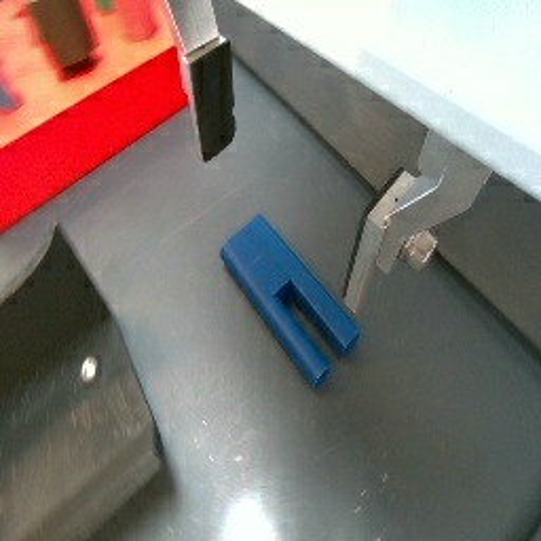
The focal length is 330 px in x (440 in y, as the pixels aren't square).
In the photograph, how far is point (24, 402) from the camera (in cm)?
20.2

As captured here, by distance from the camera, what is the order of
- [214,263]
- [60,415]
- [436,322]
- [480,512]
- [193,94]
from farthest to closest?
[214,263], [436,322], [60,415], [480,512], [193,94]

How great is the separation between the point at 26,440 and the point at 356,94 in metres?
0.299

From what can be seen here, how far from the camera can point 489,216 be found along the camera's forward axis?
8.34 inches

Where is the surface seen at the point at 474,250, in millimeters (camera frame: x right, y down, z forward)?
(140, -10, 217)

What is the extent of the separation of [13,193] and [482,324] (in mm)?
366

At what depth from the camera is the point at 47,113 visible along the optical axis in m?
0.270

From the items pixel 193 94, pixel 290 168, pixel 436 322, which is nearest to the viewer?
pixel 193 94

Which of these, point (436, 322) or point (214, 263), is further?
point (214, 263)

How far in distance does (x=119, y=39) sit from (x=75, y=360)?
0.241 meters

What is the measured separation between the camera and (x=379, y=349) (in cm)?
21.1

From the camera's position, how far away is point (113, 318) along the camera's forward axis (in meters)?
0.227

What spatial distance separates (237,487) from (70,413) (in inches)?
4.19

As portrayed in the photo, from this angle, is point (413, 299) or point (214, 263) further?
point (214, 263)

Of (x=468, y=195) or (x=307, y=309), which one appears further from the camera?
(x=307, y=309)

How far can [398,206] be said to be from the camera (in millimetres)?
97

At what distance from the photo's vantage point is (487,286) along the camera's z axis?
21.3cm

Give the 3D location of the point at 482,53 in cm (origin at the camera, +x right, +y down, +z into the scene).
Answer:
(3.6, -2.7, 5.4)

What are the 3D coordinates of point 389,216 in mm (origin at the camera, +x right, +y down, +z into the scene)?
(37, -12, 98)

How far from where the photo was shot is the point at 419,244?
100 mm

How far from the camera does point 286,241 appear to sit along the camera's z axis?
0.256 meters

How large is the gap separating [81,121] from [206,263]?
0.152 metres

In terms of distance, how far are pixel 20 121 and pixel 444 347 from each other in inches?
13.56
